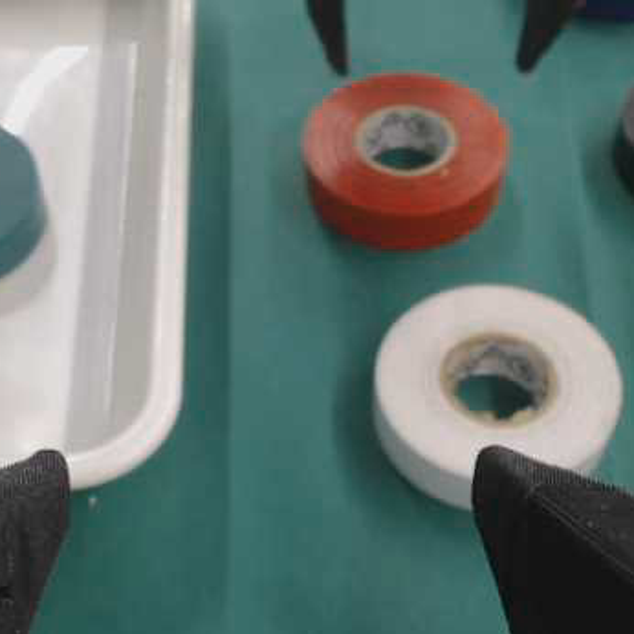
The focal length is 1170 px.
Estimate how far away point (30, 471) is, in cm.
15.0
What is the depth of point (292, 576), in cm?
35.0
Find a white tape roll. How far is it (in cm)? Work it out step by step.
Pixel: (486, 330)
Edge pixels: (376, 421), (612, 355)
Span in the image = sqrt((612 - 376)**2 + (421 - 355)**2) = 245 px
Physical span ~ 7.8 cm
Distance from the camera = focal length * physical span / span in the image = 1170 * 7.8 / 245 = 37.2 cm
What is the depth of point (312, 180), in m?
0.419
